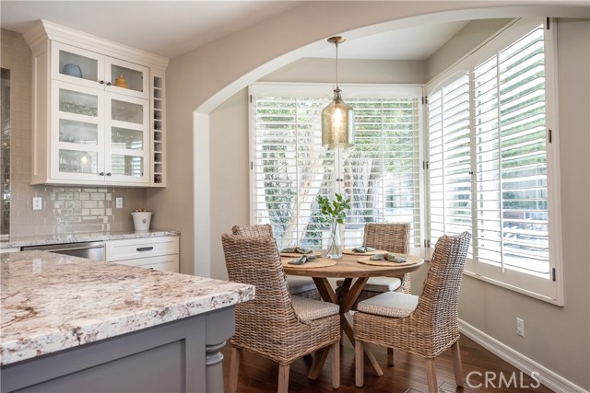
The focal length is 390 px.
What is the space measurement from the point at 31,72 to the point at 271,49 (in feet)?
7.01

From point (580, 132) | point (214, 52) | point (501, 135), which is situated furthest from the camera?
point (214, 52)

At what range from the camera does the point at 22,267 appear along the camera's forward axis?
1420 mm

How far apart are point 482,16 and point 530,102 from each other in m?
0.66

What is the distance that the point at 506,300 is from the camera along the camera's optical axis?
9.28 ft

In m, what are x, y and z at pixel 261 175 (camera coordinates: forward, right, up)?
(3.92, -0.34, 0.22)

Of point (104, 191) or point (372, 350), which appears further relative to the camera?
point (104, 191)

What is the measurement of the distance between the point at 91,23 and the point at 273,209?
7.35ft

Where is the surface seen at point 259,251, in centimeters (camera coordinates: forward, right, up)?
(207, -19, -30)

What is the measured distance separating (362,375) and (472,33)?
2.87 m

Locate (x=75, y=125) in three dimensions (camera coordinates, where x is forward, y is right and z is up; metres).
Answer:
(3.35, -1.90, 0.61)

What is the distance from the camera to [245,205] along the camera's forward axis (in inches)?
155

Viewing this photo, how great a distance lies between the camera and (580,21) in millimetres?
2178

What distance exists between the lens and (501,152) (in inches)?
111

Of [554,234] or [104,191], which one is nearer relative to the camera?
[554,234]

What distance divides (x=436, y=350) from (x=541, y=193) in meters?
1.20

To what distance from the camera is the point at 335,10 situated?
8.89ft

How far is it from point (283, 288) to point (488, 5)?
1.92 m

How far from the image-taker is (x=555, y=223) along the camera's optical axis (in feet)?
7.57

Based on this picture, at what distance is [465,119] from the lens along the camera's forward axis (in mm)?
3318

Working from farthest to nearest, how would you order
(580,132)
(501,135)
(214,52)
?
1. (214,52)
2. (501,135)
3. (580,132)

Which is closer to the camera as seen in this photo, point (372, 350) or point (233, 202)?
point (372, 350)

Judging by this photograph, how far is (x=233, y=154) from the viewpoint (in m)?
3.95
